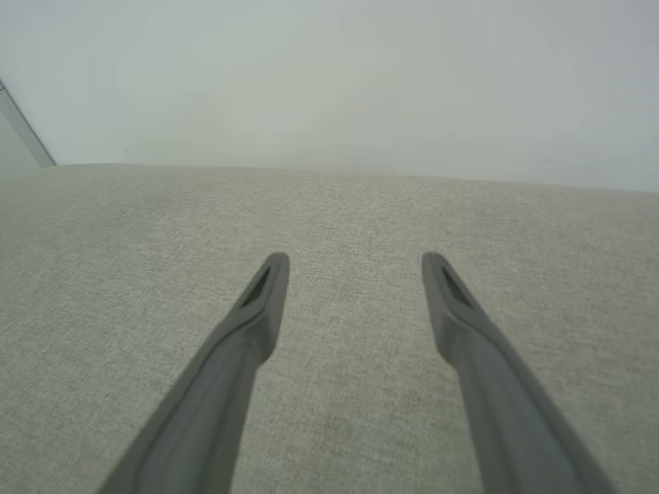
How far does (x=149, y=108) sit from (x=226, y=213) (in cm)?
46.3

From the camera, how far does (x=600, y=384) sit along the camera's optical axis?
135 mm

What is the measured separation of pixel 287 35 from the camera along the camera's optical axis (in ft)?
1.482

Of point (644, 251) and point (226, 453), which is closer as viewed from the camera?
point (226, 453)

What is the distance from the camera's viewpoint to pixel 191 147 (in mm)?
645

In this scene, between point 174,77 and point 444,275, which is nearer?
point 444,275

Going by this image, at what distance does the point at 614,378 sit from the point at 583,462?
12.4 centimetres

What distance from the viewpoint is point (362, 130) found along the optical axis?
49.5cm

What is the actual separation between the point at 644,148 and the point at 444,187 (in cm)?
29.7

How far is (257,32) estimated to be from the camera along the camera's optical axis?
0.465 meters

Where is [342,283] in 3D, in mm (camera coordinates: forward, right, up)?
(205, 8, -22)

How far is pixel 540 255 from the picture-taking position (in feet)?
0.664

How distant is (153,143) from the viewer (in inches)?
26.72

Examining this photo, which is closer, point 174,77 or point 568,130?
point 568,130

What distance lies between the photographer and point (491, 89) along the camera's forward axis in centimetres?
39.9

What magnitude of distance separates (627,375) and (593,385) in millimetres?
18

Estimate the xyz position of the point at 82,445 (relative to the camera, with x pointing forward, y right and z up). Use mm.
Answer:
(151, -110, -89)

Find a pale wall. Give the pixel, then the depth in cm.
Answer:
(353, 82), 45.7 cm
